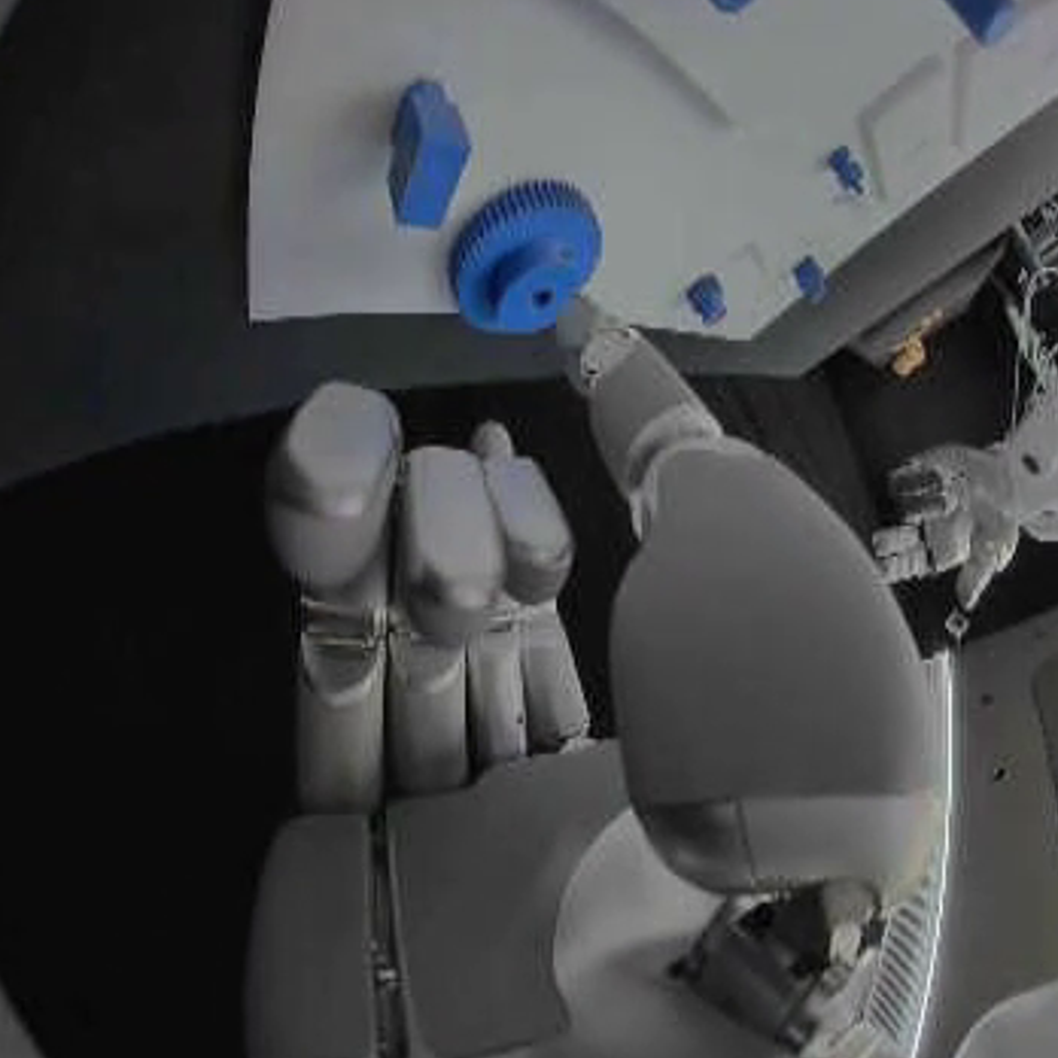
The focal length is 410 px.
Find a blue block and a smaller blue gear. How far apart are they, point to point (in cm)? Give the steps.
Blue block: at (430, 144), depth: about 7.0 cm
Smaller blue gear: at (521, 259), depth: about 12.9 cm
Offset across the image: about 1.2 cm
Depth offset = 12.9 - 7.0 = 5.9 cm
Distance = sqrt(offset across the image^2 + depth offset^2) = sqrt(1.2^2 + 5.9^2) = 6.0 cm
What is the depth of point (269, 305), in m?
0.105
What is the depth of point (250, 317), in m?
0.104
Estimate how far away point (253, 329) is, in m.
0.112
